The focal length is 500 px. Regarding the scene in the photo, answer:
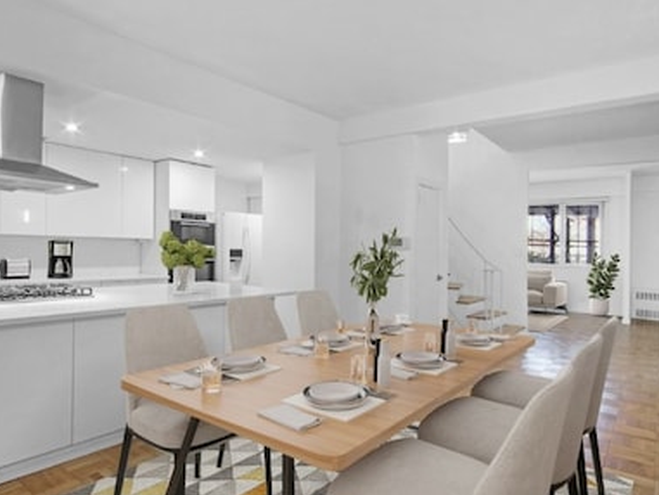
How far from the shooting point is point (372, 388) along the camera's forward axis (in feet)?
5.95

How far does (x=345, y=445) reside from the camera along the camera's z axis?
4.24 feet

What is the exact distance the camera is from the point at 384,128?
4.88m

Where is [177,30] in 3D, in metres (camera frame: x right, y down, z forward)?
(-0.91, -1.28, 2.89)

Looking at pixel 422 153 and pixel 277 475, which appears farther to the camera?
pixel 422 153

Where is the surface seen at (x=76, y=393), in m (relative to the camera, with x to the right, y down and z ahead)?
(-1.40, 0.81, 2.59)

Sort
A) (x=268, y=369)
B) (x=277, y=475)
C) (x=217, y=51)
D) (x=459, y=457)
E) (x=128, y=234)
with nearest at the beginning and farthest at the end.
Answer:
(x=459, y=457)
(x=268, y=369)
(x=277, y=475)
(x=217, y=51)
(x=128, y=234)

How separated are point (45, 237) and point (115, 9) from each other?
3.43m

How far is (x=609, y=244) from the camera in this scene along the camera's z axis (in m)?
9.73

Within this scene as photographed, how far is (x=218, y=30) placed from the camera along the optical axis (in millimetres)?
2935

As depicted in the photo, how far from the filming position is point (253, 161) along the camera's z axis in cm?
587

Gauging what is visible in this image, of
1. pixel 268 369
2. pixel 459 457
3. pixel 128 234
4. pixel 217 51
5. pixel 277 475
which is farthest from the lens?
pixel 128 234

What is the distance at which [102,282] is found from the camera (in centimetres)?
497

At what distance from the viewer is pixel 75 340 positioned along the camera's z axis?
2.59 metres

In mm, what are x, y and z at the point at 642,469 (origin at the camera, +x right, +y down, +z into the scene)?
(1643, 1196, 2976)

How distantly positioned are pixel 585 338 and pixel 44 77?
6.99 m

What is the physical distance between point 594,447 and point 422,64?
8.45 feet

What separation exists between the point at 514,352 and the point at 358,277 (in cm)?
92

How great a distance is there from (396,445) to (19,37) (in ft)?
8.54

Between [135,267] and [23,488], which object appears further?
[135,267]

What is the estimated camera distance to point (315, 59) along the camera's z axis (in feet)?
11.5

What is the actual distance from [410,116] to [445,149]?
109 centimetres

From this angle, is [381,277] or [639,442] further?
[639,442]
